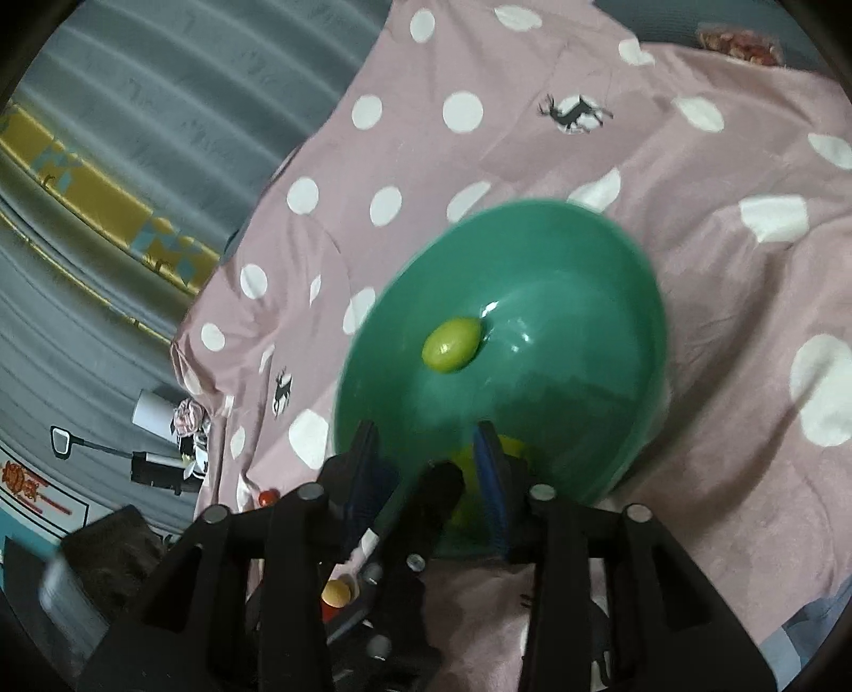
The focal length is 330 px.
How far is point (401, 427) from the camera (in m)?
0.241
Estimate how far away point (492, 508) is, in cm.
8.0
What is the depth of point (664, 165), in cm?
20.1
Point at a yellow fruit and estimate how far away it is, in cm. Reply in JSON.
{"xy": [451, 347], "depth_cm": 23.9}
